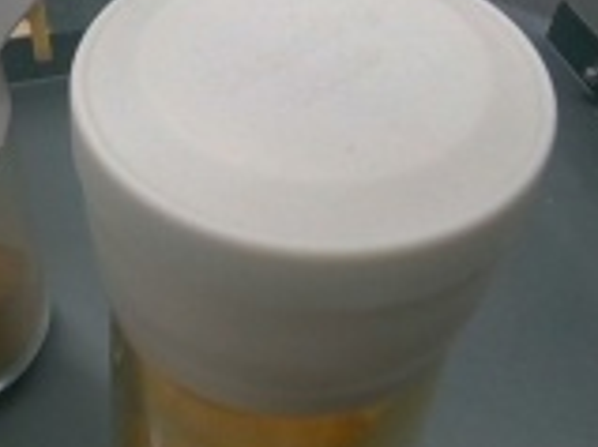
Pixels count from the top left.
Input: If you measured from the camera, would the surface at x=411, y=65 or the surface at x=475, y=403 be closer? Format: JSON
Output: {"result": "surface at x=411, y=65"}
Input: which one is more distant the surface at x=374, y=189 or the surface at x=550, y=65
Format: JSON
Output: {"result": "surface at x=550, y=65"}
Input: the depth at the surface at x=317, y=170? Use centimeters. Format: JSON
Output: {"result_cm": 8.4}
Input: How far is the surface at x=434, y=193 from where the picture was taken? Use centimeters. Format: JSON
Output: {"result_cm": 8.4}
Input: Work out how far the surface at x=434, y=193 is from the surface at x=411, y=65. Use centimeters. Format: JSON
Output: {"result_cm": 1.9}
